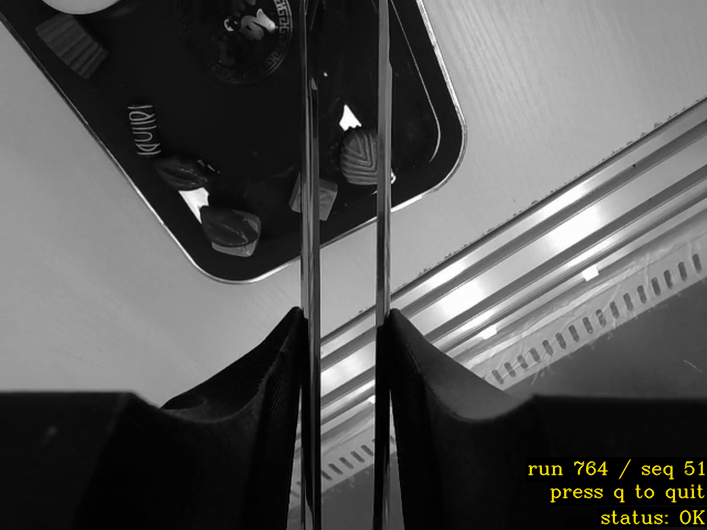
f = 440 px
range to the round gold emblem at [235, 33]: 20.9 cm
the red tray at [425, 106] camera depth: 23.6 cm
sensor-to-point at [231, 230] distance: 23.5 cm
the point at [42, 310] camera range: 26.6 cm
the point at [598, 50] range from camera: 23.6 cm
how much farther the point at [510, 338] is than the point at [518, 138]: 6.7 cm
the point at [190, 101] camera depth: 22.1 cm
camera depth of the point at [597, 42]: 23.4 cm
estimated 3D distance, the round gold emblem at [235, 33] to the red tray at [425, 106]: 10.3 cm
